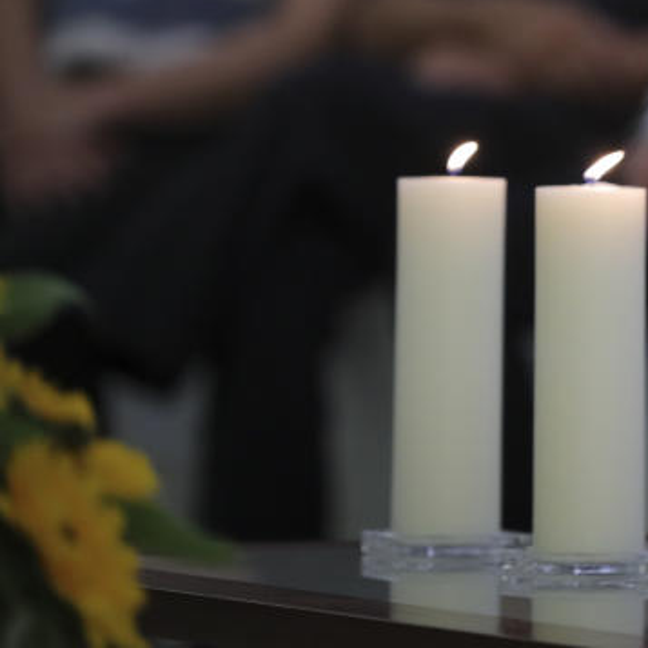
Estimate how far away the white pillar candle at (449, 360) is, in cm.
461.3
